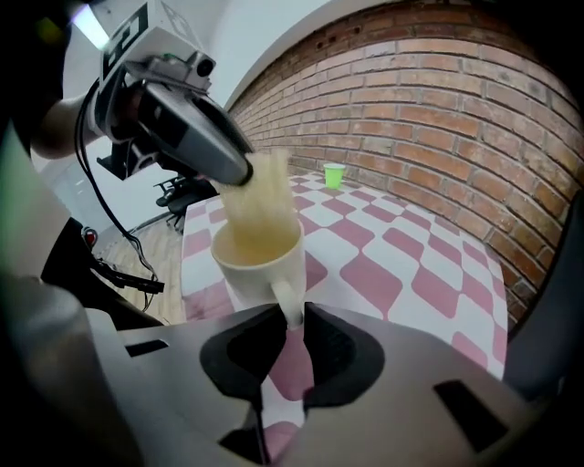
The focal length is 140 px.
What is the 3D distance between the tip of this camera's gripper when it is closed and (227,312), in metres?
0.10

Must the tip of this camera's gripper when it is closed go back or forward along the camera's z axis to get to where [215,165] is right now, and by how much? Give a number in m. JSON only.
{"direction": "back", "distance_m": 0.021}

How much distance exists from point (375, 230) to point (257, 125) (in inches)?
54.28

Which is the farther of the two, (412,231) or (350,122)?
(350,122)

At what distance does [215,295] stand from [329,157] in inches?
27.22

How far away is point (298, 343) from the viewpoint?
129 millimetres

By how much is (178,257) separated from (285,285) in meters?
1.82

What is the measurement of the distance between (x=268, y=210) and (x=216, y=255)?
6.6 centimetres

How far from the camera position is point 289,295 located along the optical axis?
108 millimetres

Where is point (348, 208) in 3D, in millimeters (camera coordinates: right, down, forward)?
(153, -76, 364)

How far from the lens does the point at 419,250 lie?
0.717ft

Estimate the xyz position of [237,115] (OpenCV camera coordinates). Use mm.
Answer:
(-713, -1565, 1386)

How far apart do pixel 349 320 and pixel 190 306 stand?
8.20 inches

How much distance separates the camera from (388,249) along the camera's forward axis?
0.753 feet

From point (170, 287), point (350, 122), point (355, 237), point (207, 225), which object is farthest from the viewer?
point (170, 287)

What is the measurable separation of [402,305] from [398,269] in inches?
2.57

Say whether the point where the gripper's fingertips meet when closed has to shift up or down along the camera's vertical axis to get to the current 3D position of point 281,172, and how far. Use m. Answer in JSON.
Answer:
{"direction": "up", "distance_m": 0.102}

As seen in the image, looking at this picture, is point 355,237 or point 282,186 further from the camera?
point 355,237

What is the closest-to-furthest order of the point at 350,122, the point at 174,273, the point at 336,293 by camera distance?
the point at 336,293, the point at 350,122, the point at 174,273

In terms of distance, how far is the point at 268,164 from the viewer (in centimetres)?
9.9

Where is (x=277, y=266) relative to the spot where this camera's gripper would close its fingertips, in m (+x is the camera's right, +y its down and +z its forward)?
(-0.005, -0.027, 0.005)

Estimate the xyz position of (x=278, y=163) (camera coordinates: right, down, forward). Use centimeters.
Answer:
(-1.1, -5.5, 9.7)

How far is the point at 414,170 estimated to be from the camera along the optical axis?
327 millimetres

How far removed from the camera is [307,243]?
0.852 feet

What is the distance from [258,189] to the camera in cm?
10.8

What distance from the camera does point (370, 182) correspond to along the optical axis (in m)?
0.48

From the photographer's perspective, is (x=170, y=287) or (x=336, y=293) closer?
(x=336, y=293)
